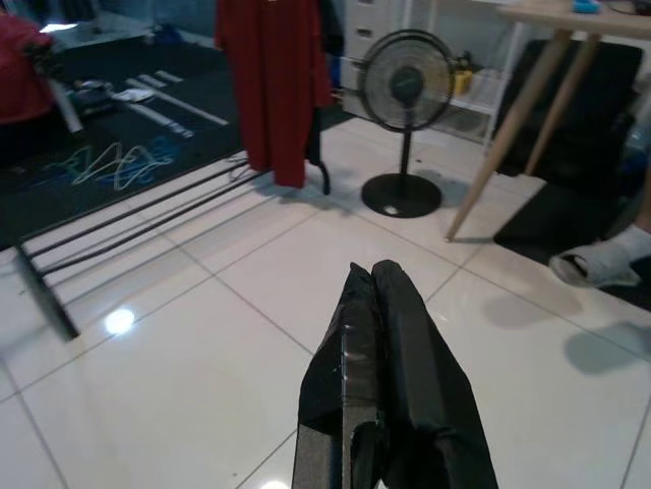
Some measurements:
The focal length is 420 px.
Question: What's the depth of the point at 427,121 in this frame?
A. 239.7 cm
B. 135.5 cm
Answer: B

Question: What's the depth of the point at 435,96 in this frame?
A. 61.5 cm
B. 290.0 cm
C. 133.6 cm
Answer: C

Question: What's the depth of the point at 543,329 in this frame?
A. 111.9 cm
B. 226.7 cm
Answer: A

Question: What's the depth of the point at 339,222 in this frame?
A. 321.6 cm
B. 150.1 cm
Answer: B

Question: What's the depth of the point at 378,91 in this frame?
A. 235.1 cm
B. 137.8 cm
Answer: B

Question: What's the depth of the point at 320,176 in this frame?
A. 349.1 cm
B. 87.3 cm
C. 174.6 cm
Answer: C

